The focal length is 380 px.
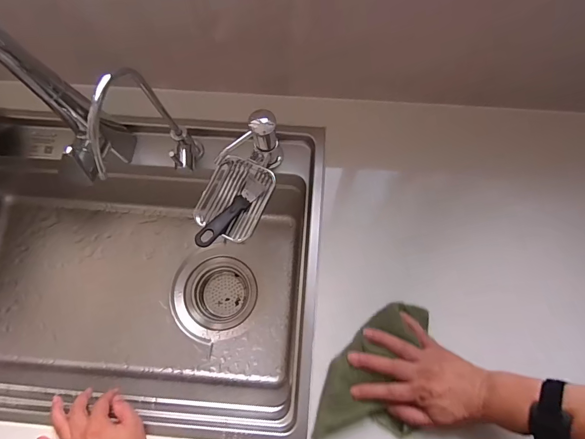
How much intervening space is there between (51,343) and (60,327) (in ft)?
0.105

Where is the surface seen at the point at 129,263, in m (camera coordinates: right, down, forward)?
(-0.329, 0.089, 0.775)

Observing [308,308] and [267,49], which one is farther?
[267,49]

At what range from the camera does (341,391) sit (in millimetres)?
484

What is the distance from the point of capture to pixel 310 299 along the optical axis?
551 mm

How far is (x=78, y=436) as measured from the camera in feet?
1.554

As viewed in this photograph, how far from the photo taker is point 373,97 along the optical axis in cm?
66.7

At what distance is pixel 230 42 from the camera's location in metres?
0.650

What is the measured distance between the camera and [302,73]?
0.676m

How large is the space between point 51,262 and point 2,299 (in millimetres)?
113

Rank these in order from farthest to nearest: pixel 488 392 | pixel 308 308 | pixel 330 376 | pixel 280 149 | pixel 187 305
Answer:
pixel 187 305 → pixel 280 149 → pixel 308 308 → pixel 330 376 → pixel 488 392

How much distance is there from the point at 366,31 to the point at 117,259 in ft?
2.061

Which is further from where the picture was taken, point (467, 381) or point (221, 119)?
point (221, 119)

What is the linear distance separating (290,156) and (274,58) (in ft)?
0.595

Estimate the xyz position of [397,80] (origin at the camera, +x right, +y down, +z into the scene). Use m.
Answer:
(0.175, -0.231, 0.639)

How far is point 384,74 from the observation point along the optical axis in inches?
25.20

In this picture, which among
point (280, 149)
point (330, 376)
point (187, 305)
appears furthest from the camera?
point (187, 305)

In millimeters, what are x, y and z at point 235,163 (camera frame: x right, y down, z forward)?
(-85, -83, 576)

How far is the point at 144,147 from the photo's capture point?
64.4 centimetres

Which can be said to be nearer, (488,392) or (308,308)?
(488,392)

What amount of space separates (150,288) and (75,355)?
6.97 inches

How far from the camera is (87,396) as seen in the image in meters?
0.534

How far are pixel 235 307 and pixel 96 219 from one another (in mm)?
340
